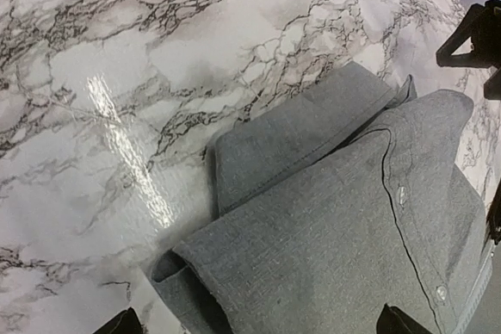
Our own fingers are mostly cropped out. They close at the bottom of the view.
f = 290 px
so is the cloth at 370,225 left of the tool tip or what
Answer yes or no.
no
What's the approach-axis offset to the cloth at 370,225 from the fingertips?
0.071 meters
